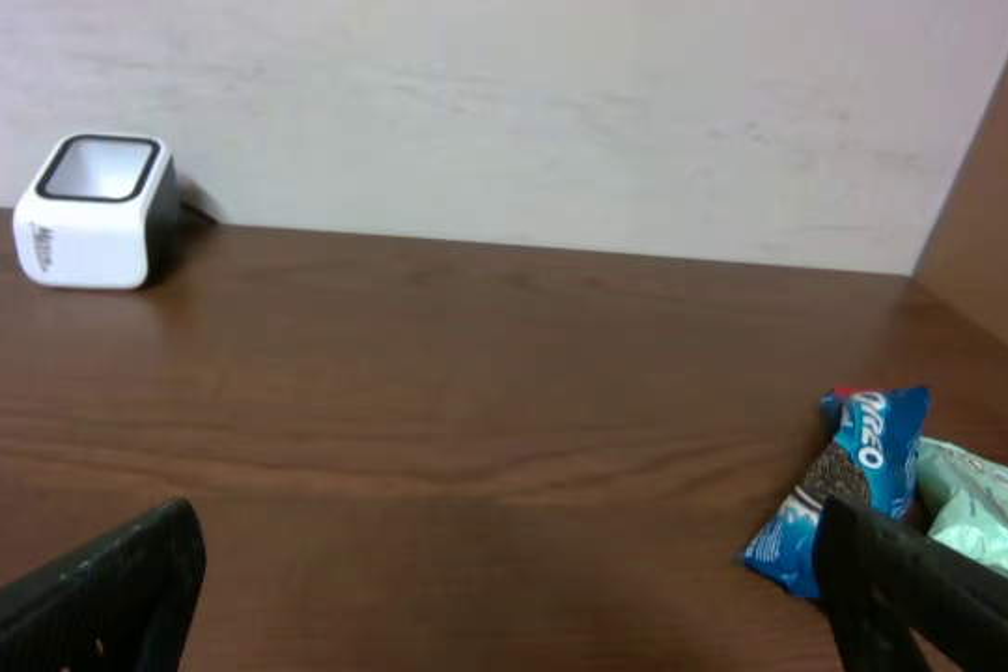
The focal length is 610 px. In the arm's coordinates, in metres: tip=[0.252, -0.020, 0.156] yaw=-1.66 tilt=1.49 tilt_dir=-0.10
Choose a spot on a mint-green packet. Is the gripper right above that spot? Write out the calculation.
Mint-green packet: at (984, 497)
Going straight down, the gripper lands: below the picture
Offset right in the picture ≈ 0.284 m
Offset up in the picture ≈ 0.185 m
Picture right, in the arm's axes = (cos(yaw), sin(yaw)) = (cos(-1.66), sin(-1.66)) = (-0.089, -0.996)
Picture up, in the arm's axes = (-sin(yaw), cos(yaw)) = (0.996, -0.089)
Move = offset right × picture right + offset up × picture up = 0.284 × (-0.089, -0.996) + 0.185 × (0.996, -0.089) = (0.159, -0.299) m
New position = tip + move = (0.252, -0.020) + (0.159, -0.299) = (0.411, -0.319) m
Distance to move = √(0.159² + (-0.299)²) = 0.339 m
Lined up (within 0.02 m)? 0.339 ≥ 0.02, so no
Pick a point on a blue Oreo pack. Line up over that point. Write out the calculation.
Blue Oreo pack: at (865, 467)
Going straight down, the gripper lands: below the picture
Offset right in the picture ≈ 0.203 m
Offset up in the picture ≈ 0.178 m
Picture right, in the arm's axes = (cos(yaw), sin(yaw)) = (cos(-1.66), sin(-1.66)) = (-0.089, -0.996)
Picture up, in the arm's axes = (-sin(yaw), cos(yaw)) = (0.996, -0.089)
Move = offset right × picture right + offset up × picture up = 0.203 × (-0.089, -0.996) + 0.178 × (0.996, -0.089) = (0.159, -0.218) m
New position = tip + move = (0.252, -0.020) + (0.159, -0.218) = (0.411, -0.238) m
Distance to move = √(0.159² + (-0.218)²) = 0.270 m
Lined up before the move (within 0.02 m)? 0.270 ≥ 0.02, so no
